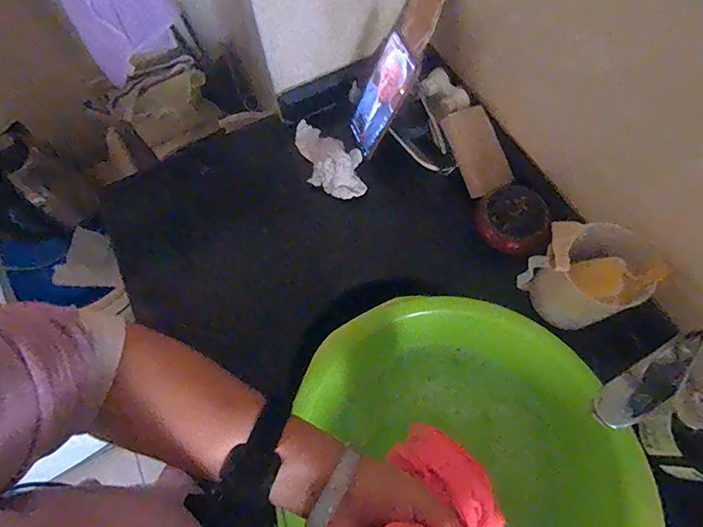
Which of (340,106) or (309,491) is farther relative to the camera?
(340,106)

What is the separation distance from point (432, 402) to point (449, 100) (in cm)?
41.8

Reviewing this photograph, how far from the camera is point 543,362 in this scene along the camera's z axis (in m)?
0.523

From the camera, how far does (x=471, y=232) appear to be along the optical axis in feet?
1.778

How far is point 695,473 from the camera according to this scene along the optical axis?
0.398 meters

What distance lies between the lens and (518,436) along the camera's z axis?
0.513 meters

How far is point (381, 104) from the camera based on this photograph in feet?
1.810

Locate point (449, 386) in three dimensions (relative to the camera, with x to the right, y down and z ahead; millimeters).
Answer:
(132, 168, 561)

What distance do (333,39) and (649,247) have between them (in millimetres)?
478

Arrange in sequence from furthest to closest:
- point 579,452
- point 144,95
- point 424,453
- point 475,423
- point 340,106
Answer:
point 144,95 → point 340,106 → point 475,423 → point 579,452 → point 424,453

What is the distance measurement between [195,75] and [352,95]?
37.0cm

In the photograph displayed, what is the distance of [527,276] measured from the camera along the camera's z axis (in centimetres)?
47.4

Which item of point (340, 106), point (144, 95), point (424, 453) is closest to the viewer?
point (424, 453)

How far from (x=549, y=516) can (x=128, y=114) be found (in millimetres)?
909

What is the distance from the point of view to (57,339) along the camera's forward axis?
24.8 centimetres

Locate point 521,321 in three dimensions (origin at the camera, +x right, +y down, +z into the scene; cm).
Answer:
(22.2, 7.6, 54.0)

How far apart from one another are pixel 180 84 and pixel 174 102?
38 millimetres

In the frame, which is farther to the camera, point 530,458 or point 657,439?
point 530,458

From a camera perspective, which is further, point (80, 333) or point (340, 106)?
point (340, 106)

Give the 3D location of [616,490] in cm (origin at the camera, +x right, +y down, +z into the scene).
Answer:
(27.6, 23.6, 42.9)

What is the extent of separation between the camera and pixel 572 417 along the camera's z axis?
489 millimetres

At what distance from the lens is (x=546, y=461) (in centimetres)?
48.6

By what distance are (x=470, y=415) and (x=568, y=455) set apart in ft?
0.386
